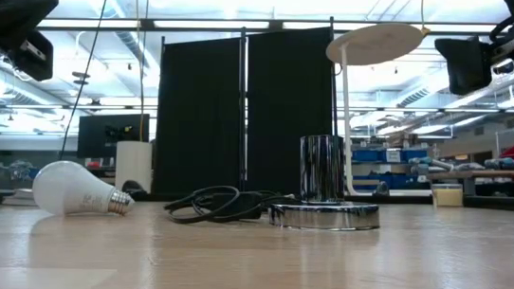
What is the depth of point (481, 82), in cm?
37.5
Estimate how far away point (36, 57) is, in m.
0.41
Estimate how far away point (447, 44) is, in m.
0.35
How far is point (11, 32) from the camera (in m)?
0.34
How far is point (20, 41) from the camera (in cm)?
35.4
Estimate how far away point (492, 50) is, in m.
0.36
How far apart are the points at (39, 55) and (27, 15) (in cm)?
8.3
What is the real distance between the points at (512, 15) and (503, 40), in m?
0.03
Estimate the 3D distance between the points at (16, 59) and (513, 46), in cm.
58.7
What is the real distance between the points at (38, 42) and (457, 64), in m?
0.54
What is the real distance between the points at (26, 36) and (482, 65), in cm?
53.7
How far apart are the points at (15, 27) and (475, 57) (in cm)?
52.7
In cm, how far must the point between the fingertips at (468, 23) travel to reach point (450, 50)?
4.2
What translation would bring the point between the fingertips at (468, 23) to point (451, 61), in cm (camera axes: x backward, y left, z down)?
-4.4, -1.3, 2.5
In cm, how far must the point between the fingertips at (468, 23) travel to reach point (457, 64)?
5.8
